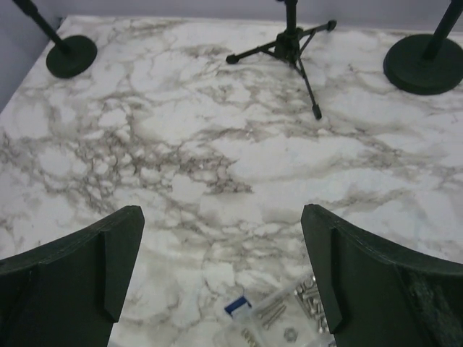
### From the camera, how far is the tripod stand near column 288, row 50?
16.6 inches

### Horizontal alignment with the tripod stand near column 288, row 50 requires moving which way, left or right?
right

